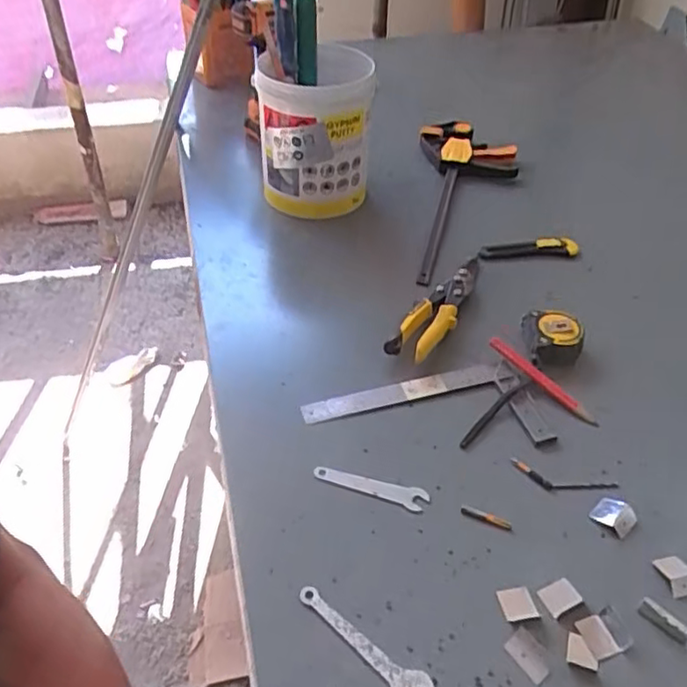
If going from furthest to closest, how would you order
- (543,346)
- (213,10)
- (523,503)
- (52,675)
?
(213,10) → (543,346) → (523,503) → (52,675)

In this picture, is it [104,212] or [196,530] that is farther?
[104,212]

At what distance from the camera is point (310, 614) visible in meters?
0.555

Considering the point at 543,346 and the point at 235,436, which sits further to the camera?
the point at 543,346

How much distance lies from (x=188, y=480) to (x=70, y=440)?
380 millimetres

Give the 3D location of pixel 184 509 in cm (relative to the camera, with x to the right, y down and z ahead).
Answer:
(-41.0, 42.8, 168.1)

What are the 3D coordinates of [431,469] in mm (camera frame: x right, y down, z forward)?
(91, 130, 668)

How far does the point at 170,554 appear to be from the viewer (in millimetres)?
1592

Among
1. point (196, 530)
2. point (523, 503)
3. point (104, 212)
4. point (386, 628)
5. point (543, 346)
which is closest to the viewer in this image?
point (386, 628)

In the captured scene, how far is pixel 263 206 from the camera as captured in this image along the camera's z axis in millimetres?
1338

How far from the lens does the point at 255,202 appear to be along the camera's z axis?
4.435ft

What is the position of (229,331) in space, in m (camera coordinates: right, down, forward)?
(-0.150, -0.016, 0.856)

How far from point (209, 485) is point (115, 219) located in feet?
4.748

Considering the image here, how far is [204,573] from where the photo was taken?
1.544 meters

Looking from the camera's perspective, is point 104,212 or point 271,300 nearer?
point 271,300

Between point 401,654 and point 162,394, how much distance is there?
5.139 ft

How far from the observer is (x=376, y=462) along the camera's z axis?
66.9 cm

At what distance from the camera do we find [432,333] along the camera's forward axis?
0.784 m

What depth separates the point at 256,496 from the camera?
63.9 centimetres

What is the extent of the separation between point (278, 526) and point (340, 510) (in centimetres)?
6.2

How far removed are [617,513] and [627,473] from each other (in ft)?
0.175

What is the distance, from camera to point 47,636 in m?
0.326

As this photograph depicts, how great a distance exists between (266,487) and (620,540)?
34.2 centimetres
